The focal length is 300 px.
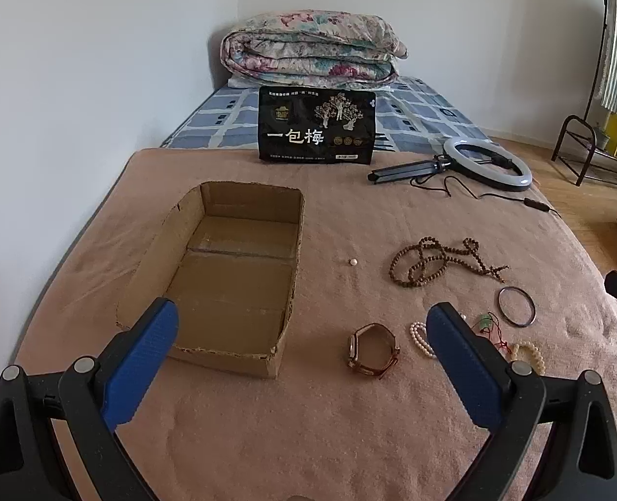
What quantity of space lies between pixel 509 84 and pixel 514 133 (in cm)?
37.6

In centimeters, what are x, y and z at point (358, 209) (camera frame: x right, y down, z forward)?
(8.3, -6.7, 49.2)

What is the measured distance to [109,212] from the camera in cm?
45.1

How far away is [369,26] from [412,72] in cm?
67.1

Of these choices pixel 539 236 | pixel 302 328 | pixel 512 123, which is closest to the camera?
pixel 302 328

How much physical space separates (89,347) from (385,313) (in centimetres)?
36.1

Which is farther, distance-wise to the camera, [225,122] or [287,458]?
[225,122]

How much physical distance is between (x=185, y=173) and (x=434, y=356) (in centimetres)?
53.0

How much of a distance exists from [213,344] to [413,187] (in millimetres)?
448

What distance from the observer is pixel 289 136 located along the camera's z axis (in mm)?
551

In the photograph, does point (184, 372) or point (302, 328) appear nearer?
point (184, 372)

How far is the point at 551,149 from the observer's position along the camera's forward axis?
165.4 centimetres

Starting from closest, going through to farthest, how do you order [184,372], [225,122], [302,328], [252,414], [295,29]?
[252,414] < [184,372] < [302,328] < [225,122] < [295,29]

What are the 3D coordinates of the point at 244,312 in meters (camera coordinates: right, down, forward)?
(-0.073, 0.073, 0.338)

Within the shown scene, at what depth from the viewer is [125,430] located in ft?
0.734

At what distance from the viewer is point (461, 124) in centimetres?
90.2

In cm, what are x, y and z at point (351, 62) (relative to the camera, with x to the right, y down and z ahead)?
(17.7, -73.7, 101.6)

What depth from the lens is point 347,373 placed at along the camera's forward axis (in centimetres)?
29.4

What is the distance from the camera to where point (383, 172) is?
0.540 meters

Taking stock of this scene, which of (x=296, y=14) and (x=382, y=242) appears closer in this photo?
(x=382, y=242)

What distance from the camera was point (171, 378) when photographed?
274 millimetres

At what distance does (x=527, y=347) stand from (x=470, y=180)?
408mm

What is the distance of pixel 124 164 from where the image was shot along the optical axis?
0.543 meters
